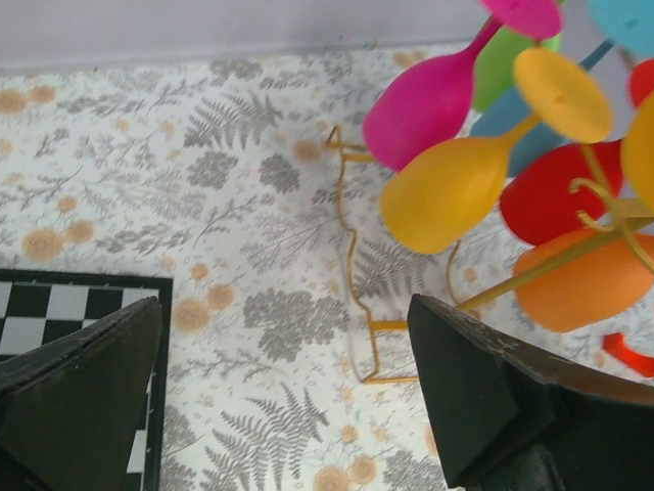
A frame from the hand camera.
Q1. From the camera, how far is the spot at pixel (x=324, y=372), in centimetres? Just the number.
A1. 51.1

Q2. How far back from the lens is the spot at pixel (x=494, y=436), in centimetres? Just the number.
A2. 9.0

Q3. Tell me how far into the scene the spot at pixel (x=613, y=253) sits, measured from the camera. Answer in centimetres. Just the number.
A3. 34.3

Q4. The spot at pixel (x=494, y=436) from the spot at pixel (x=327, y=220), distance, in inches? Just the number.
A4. 20.2

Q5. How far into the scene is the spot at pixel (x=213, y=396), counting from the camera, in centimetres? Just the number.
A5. 45.9

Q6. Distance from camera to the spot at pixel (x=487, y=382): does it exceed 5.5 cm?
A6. Yes

